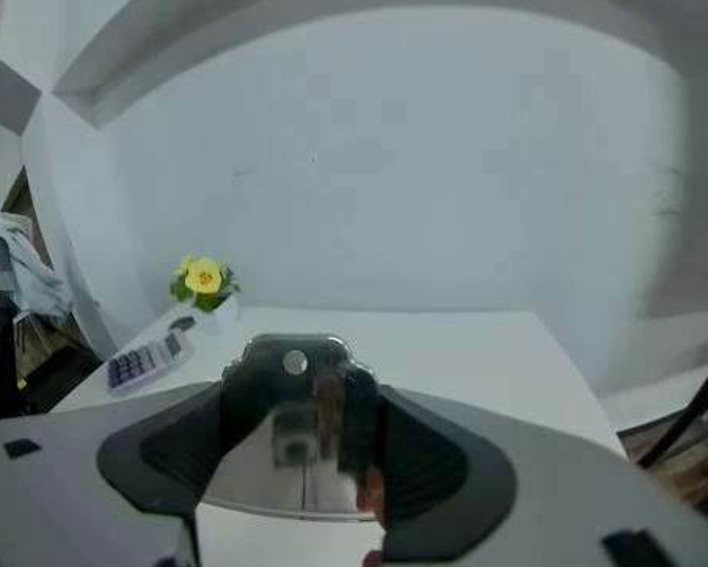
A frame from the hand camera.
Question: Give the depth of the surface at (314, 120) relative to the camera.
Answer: 41.4 cm

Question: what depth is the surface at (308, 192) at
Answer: 47.9 cm

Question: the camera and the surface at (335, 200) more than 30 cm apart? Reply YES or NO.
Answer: YES

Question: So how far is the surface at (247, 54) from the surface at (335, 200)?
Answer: 39.4 cm

